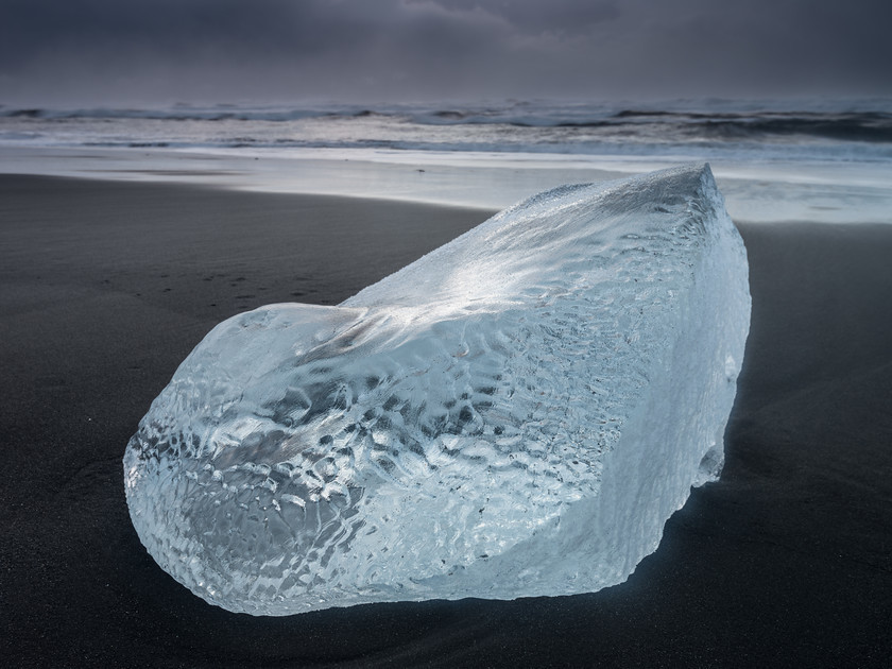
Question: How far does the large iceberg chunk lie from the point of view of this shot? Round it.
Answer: 4 feet

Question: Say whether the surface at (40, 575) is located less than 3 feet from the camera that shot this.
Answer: No

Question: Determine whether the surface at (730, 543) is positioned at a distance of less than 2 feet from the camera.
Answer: No

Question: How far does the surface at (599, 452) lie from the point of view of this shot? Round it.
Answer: 4 feet

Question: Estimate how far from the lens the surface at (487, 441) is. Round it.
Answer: 4 feet

